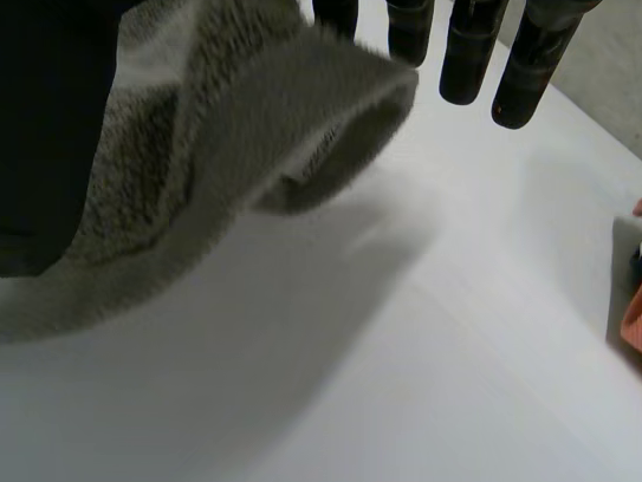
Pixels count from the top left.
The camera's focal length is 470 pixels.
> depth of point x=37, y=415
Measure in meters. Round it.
0.11 meters
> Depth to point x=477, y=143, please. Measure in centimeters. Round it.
34 centimeters
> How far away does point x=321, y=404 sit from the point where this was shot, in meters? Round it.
0.15 meters
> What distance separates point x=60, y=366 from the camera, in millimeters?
118 millimeters
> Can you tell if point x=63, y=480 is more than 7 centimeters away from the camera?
Yes
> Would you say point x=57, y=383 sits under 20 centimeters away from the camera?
Yes
